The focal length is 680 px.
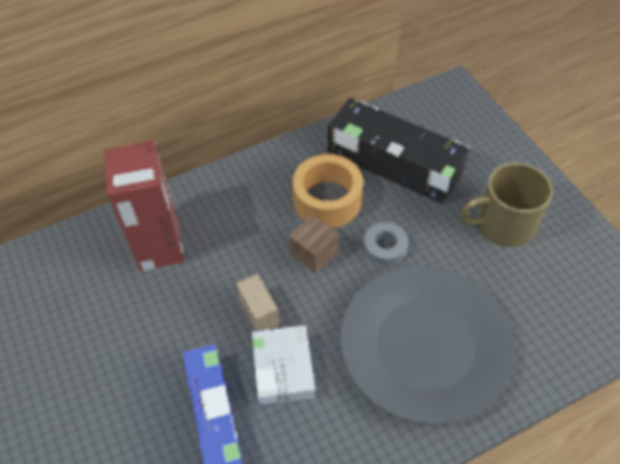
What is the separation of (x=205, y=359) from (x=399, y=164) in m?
0.417

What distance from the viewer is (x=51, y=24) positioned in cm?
103.9

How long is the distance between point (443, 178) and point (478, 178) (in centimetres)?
10.4

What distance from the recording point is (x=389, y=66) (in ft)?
4.882

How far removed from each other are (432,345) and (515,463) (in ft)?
3.343

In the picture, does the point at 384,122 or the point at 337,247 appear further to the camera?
the point at 384,122

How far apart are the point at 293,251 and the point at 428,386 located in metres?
0.270

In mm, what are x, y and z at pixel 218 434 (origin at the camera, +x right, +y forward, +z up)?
(-109, 818, -244)

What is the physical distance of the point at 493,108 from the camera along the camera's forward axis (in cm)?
117.6

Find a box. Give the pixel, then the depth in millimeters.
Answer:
(397, 149), 1039 millimeters

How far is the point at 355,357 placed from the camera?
2.960ft

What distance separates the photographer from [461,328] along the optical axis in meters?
0.937

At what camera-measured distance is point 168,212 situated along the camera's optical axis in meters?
0.903

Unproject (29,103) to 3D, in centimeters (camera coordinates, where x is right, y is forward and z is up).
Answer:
(-46.0, 112.5, 21.2)

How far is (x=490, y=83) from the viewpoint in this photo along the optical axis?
2550 millimetres

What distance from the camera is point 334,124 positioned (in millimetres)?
1070

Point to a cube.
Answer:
[314, 243]
